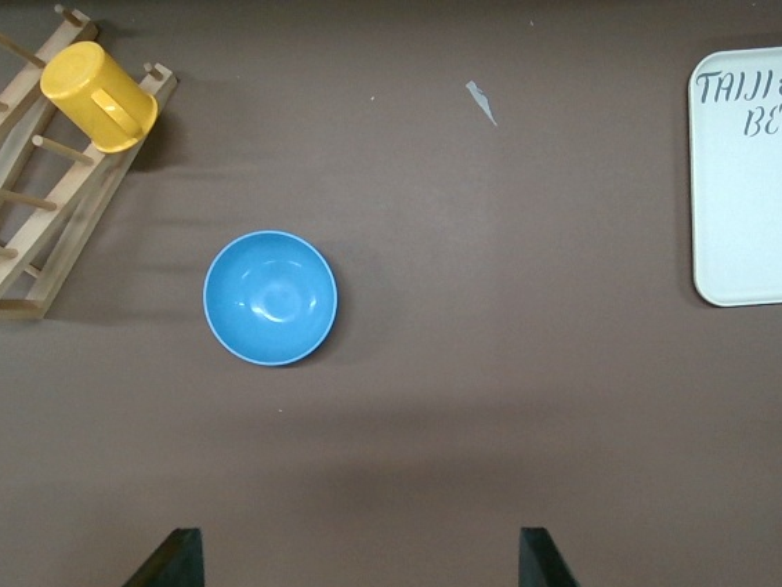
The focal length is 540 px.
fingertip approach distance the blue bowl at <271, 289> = 413 mm
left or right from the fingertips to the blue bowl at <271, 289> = left
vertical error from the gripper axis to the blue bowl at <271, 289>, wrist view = up: 78 mm
